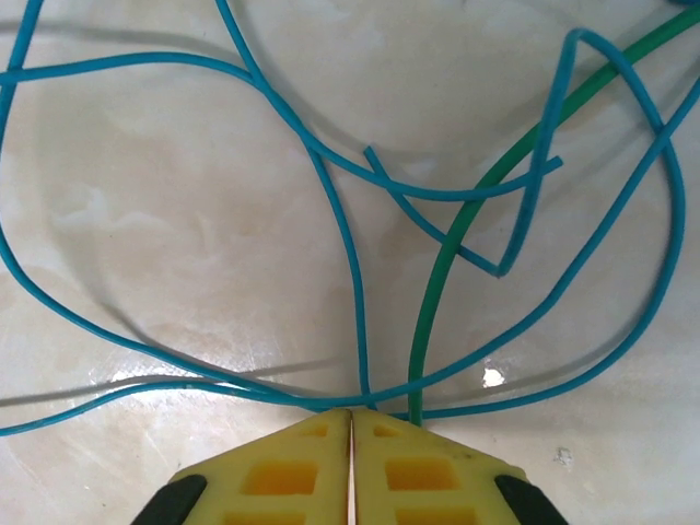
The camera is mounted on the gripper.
<question>Give me the depth of the point at (148, 61). Give it in cm. Round it. Just the number.</question>
<answer>8</answer>
<question>Let me check the distance from the point at (621, 268) to the point at (590, 58). Give it in cm. Round it. Just the number.</question>
<answer>4</answer>
<question>From the viewpoint of this shot, is the point at (621, 268) under 4 cm away?</question>
<answer>No</answer>
